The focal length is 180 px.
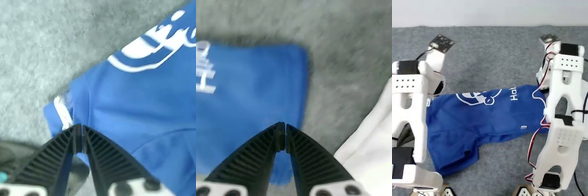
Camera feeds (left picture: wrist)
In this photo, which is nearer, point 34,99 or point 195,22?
point 195,22

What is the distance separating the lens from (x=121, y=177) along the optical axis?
8.3cm

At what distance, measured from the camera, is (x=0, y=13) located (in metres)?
0.216

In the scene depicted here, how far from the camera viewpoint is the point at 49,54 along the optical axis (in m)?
0.219

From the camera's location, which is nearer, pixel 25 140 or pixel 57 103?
pixel 57 103

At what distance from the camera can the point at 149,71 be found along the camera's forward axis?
0.209 m

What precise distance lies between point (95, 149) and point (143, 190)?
0.037 m

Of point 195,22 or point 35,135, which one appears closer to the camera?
point 195,22

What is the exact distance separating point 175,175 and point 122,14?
196 mm

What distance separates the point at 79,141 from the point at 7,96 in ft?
0.509

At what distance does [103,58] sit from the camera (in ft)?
0.705

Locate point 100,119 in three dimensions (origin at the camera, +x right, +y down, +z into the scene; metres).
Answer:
(0.003, 0.025, 0.213)

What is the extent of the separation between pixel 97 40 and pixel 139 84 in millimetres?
69

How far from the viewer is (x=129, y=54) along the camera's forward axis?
8.16 inches

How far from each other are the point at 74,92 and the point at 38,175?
13.5 cm

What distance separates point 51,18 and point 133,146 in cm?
17.6

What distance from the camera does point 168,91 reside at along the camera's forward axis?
0.696 feet

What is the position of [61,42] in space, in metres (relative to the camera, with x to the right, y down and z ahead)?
(-0.044, -0.065, 0.216)

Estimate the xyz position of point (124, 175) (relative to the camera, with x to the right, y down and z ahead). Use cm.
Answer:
(1.2, 3.5, 8.5)

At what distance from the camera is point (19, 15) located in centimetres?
21.5

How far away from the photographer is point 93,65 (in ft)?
0.711
